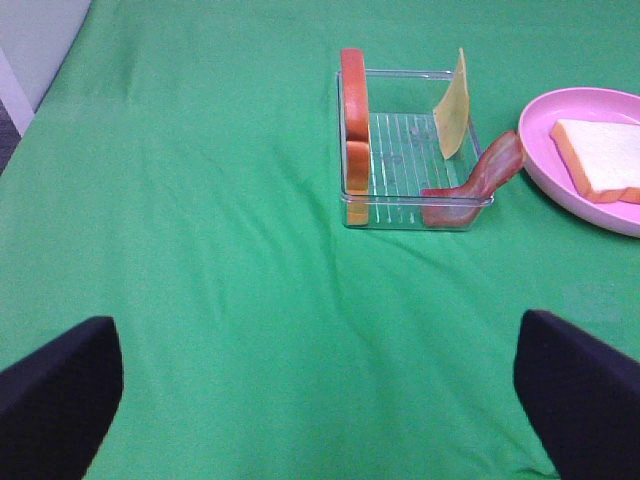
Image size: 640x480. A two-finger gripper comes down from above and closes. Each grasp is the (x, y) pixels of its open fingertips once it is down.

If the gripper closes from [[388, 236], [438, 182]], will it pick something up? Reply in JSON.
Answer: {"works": true}

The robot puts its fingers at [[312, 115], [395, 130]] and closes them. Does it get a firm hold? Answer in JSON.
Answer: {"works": true}

